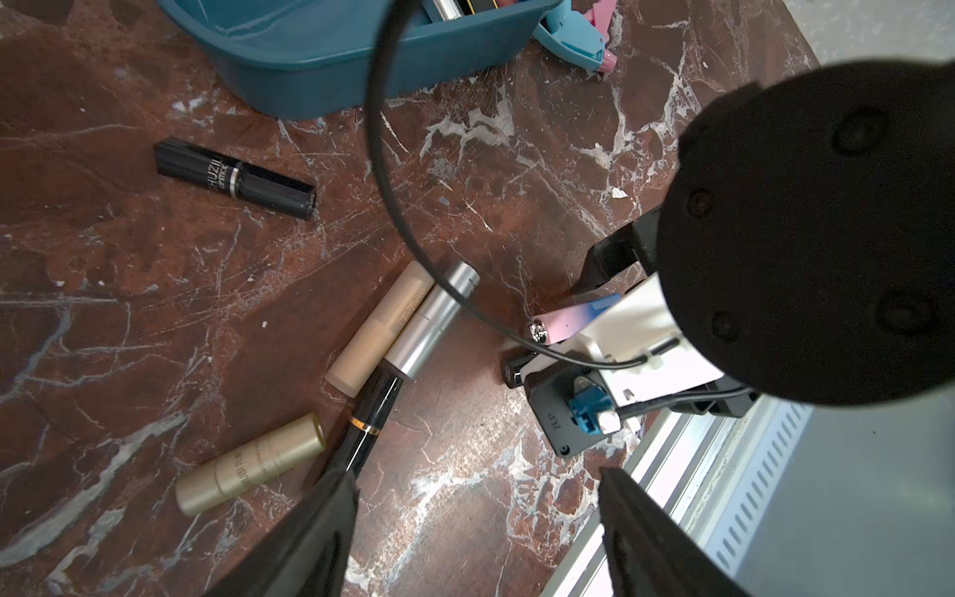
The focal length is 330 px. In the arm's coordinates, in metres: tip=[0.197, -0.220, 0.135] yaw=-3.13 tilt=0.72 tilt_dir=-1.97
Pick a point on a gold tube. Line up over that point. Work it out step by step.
Gold tube: pixel (247, 464)
Going straight down, the gripper lands at: (410, 418)
Error right in the picture: about -0.083 m
Error up in the picture: about -0.014 m
Picture right, in the arm's axes = (cos(yaw), sin(yaw)) = (cos(-3.13), sin(-3.13)) = (-1.000, -0.012)
Picture up, in the arm's axes = (-sin(yaw), cos(yaw)) = (0.012, -1.000)
Move = error right * picture right + error up * picture up = -0.083 * (-1.000, -0.012) + (-0.014) * (0.012, -1.000) = (0.083, 0.015) m
Goal = tip + move = (0.197, -0.220) + (0.083, 0.015) = (0.280, -0.205) m
Distance to move = sqrt(0.083^2 + 0.015^2) = 0.084 m
Lined up to begin with (within 0.02 m)? 0.084 >= 0.02, so no
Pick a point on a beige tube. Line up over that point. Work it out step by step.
Beige tube: pixel (382, 330)
Going straight down, the gripper lands at: (410, 418)
Error right in the picture: about -0.020 m
Error up in the picture: about 0.050 m
Picture right, in the arm's axes = (cos(yaw), sin(yaw)) = (cos(-3.13), sin(-3.13)) = (-1.000, -0.012)
Picture up, in the arm's axes = (-sin(yaw), cos(yaw)) = (0.012, -1.000)
Move = error right * picture right + error up * picture up = -0.020 * (-1.000, -0.012) + 0.050 * (0.012, -1.000) = (0.021, -0.050) m
Goal = tip + move = (0.197, -0.220) + (0.021, -0.050) = (0.218, -0.270) m
Distance to move = sqrt(0.021^2 + (-0.050)^2) = 0.054 m
Lined up to begin with (within 0.02 m)? 0.054 >= 0.02, so no
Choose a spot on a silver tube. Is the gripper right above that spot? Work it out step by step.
Silver tube: pixel (432, 321)
Going straight down, the gripper lands at: (410, 418)
Error right in the picture: about 0.009 m
Error up in the picture: about 0.056 m
Picture right, in the arm's axes = (cos(yaw), sin(yaw)) = (cos(-3.13), sin(-3.13)) = (-1.000, -0.012)
Picture up, in the arm's axes = (-sin(yaw), cos(yaw)) = (0.012, -1.000)
Move = error right * picture right + error up * picture up = 0.009 * (-1.000, -0.012) + 0.056 * (0.012, -1.000) = (-0.008, -0.056) m
Goal = tip + move = (0.197, -0.220) + (-0.008, -0.056) = (0.189, -0.276) m
Distance to move = sqrt((-0.008)^2 + (-0.056)^2) = 0.057 m
Lined up (within 0.02 m)? 0.057 >= 0.02, so no
